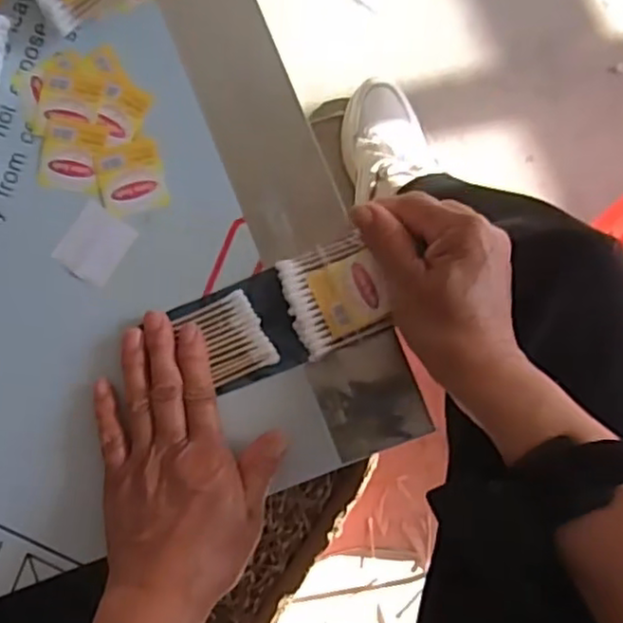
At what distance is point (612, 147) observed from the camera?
0.90m

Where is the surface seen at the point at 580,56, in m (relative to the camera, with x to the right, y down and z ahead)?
(0.322, -0.307, 0.917)

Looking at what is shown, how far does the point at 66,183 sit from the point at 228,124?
106mm

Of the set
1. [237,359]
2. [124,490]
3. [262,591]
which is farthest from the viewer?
[262,591]

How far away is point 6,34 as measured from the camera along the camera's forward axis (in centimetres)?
40.9

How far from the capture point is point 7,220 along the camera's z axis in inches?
16.01

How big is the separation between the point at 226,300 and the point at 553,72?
67.2 centimetres

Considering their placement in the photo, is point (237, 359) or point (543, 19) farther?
point (543, 19)

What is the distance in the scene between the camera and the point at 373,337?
0.40m

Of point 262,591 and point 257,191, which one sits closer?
point 257,191

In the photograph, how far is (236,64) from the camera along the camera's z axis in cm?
42.3

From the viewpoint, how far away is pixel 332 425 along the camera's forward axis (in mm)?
398

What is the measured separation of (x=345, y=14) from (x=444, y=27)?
4.90 inches

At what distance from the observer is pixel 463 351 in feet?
1.15

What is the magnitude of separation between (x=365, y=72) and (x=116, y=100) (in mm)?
548

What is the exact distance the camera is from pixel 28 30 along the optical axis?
422 mm

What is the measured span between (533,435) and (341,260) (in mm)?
143

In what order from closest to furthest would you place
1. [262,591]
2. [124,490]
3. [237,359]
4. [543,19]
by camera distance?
[124,490]
[237,359]
[262,591]
[543,19]

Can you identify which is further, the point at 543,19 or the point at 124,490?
the point at 543,19

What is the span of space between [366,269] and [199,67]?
0.530 ft

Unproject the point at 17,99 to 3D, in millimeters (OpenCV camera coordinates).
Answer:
(-186, -133, 415)

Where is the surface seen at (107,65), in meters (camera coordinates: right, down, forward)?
(-0.127, -0.150, 0.417)

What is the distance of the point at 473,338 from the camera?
349mm
